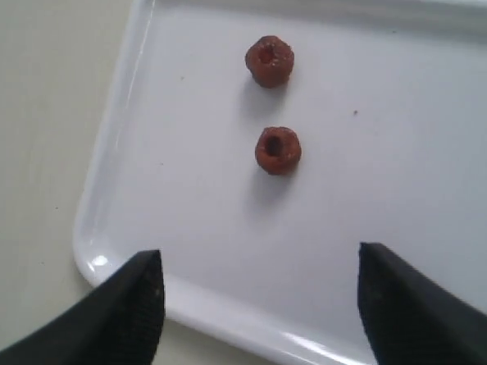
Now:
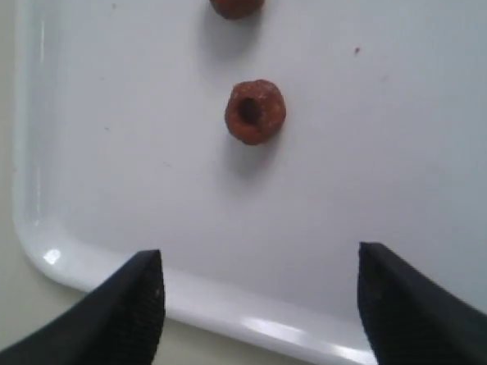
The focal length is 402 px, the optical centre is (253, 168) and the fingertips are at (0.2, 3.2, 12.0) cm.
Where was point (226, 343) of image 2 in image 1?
[237, 359]
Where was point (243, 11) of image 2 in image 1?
[275, 82]
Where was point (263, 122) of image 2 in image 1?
[284, 153]
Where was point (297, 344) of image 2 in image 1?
[302, 358]
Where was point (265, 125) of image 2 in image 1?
[285, 156]
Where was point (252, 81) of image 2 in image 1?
[277, 127]
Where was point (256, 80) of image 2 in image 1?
[280, 127]
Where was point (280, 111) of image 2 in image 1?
[297, 148]
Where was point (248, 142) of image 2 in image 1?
[270, 171]
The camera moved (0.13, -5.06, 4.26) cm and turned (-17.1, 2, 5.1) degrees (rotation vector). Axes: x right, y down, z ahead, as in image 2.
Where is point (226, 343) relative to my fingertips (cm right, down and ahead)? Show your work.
Match in image 1: (237, 359)
Lens distortion: small
Corrected for the turn = (237, 359) rotated by (17.1, -2, -5.1) degrees = (235, 228)
Disparity in y = 228 - 343 = -115 px
Pixels from centre = 228 - 168 = 60 px
Depth = (focal length * move down - pixels from centre * move ahead) / disparity = (402 * (-5.06) - 60 * 4.26) / (-115) = (-2034.12 - 255.6) / (-115) = -2289.72 / (-115) = 19.9 cm
Right of the camera = (x - centre x) * depth / focal length = (226 - 253) * 19.9 / 402 = -1.3 cm
Down from the camera = (y - centre y) * depth / focal length = (343 - 168) * 19.9 / 402 = 8.7 cm
Offset = (right, down, depth) - fingertips = (-1.3, 8.7, 19.9) - (0.2, 3.2, 12.0) = (-1.5, 5.5, 7.9) cm
Between the fingers? no
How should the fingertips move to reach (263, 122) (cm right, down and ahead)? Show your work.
Match in image 1: (284, 153)
Lens distortion: small
Corrected for the turn = (284, 153) rotated by (17.1, -2, -5.1) degrees = (264, 26)
Disparity in y = 26 - 122 = -96 px
Pixels from centre = 26 - 168 = -142 px
Depth = (focal length * move down - pixels from centre * move ahead) / disparity = (402 * (-5.06) - (-142) * 4.26) / (-96) = (-2034.12 - (-604.92)) / (-96) = -1429.2 / (-96) = 14.9 cm
Right of the camera = (x - centre x) * depth / focal length = (263 - 253) * 14.9 / 402 = 0.4 cm
Down from the camera = (y - centre y) * depth / focal length = (122 - 168) * 14.9 / 402 = -1.7 cm
Offset = (right, down, depth) - fingertips = (0.4, -1.7, 14.9) - (0.2, 3.2, 12.0) = (0.2, -4.9, 2.9) cm
Between the fingers? no
